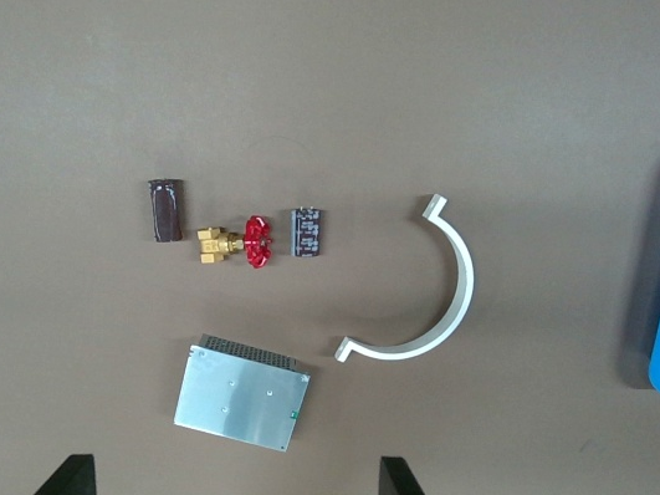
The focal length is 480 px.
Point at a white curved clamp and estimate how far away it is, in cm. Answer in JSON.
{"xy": [435, 336], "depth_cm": 51.1}
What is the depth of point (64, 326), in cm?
54.5
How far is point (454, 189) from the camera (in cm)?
48.9
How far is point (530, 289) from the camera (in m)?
0.51
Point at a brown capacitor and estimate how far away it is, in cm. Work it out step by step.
Location: (165, 190)
Opposite edges: (165, 179), (165, 241)
Size in the image = 241 - 179 = 62 px
True size ≈ 6.1 cm
Distance from the camera = focal length * true size / size in the image = 480 * 6.1 / 62 = 47.2 cm
